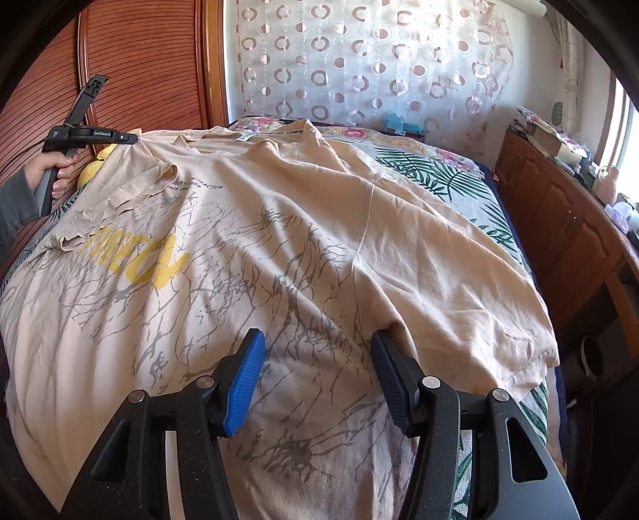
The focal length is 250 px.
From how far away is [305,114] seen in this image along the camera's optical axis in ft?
5.936

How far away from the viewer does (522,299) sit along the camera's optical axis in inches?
5.10

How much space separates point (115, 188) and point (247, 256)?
0.269 m

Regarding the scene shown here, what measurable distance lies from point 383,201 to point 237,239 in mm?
113

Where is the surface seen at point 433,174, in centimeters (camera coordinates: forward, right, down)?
(27.3, 14.7, -12.3)

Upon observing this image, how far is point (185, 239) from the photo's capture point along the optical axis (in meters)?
0.170

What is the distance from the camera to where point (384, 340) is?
0.341ft

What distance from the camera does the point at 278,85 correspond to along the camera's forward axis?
1657 mm

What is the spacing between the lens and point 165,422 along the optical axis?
62 mm

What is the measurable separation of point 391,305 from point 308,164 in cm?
16.4

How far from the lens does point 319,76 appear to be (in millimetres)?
1535

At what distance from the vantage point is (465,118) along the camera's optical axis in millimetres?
1409

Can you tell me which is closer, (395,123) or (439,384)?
(439,384)

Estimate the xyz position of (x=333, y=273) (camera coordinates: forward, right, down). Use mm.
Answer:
(142, 9, 1)

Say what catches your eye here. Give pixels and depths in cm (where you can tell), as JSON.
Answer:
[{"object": "beige T-shirt", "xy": [304, 240], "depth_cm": 16.4}, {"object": "wooden cabinet", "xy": [567, 224]}]

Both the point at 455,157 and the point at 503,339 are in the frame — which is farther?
the point at 455,157

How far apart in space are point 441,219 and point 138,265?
0.238 m

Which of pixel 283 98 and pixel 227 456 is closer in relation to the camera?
pixel 227 456
